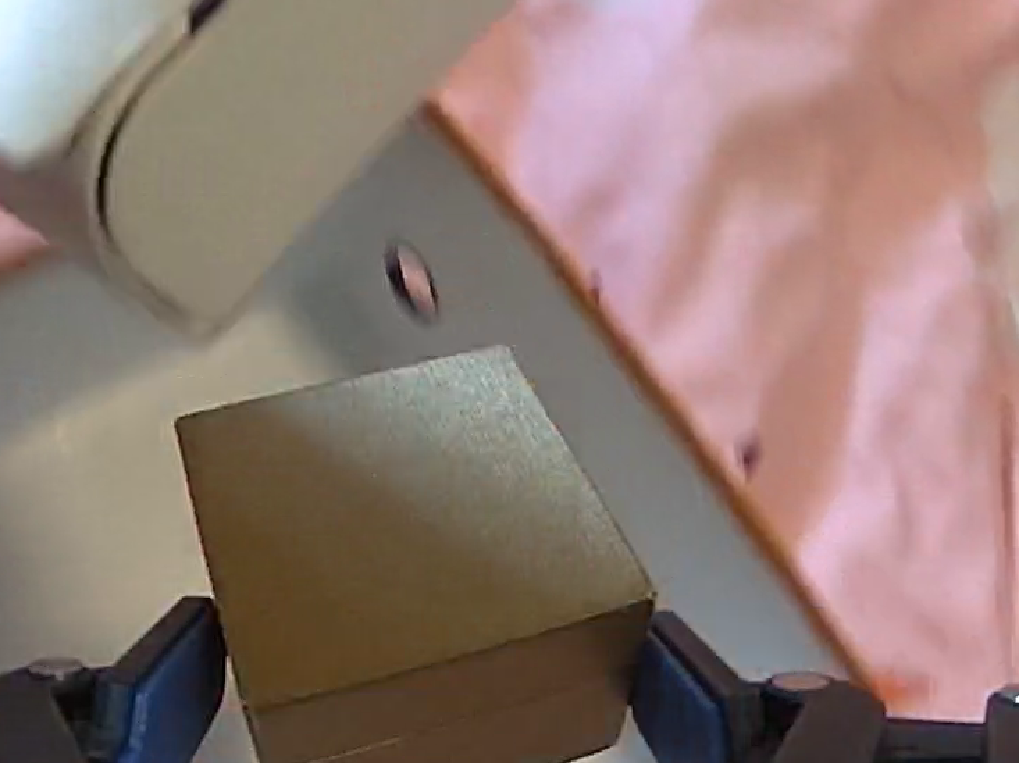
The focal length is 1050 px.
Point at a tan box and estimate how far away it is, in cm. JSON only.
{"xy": [430, 588], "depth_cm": 11.7}
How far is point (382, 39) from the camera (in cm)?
9.2
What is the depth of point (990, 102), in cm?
48.5
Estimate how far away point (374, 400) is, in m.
0.14
